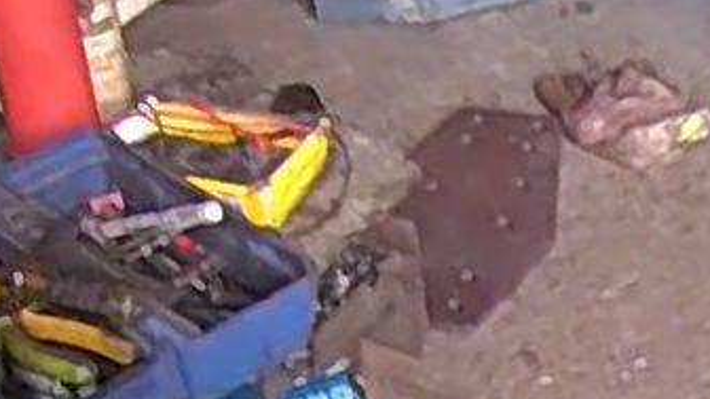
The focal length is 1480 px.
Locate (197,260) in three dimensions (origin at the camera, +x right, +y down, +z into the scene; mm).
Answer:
(-110, 43, 1023)

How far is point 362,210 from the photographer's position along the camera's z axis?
3.755ft

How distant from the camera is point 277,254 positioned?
1014 mm

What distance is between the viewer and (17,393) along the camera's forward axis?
88.5cm

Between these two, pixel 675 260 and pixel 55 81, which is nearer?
pixel 55 81

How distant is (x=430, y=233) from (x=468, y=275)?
8.2cm

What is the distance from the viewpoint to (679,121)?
5.662 feet

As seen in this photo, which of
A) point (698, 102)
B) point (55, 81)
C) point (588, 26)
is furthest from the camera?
point (588, 26)

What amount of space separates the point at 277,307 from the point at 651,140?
858mm

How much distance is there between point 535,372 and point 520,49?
0.62 meters

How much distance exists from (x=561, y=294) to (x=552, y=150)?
0.26 metres

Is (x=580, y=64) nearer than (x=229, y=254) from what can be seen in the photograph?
No

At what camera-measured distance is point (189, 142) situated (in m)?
1.16

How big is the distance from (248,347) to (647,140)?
86.2 cm

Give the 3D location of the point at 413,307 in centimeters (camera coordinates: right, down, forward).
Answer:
(4.2, 7.9, 108.9)

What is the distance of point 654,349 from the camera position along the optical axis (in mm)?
1443

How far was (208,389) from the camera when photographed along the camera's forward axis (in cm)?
96.4

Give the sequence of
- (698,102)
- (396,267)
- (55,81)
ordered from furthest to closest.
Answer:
(698,102), (55,81), (396,267)

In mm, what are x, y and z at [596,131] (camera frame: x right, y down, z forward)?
(279, -78, 1720)

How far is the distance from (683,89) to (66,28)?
0.87 metres

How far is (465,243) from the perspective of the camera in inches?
61.82

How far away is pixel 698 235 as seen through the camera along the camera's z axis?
1585 millimetres

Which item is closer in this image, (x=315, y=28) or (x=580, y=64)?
(x=580, y=64)
